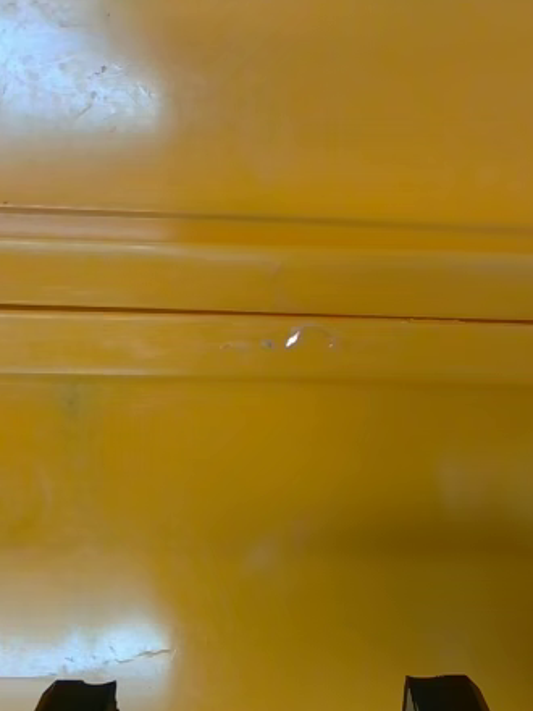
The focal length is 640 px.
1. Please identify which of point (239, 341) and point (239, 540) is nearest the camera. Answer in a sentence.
Point (239, 341) is closer to the camera.
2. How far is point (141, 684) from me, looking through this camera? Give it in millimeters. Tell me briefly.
Close to 239 mm.
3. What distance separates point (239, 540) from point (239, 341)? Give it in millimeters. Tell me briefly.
107 mm or so.
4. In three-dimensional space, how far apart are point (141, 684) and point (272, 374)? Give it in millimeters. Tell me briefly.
Roughly 162 mm in a straight line.
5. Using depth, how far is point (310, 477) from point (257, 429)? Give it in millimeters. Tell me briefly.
Roughly 26 mm in a straight line.
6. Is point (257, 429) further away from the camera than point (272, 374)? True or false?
true
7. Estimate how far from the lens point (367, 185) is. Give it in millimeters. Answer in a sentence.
Its depth is about 203 mm.
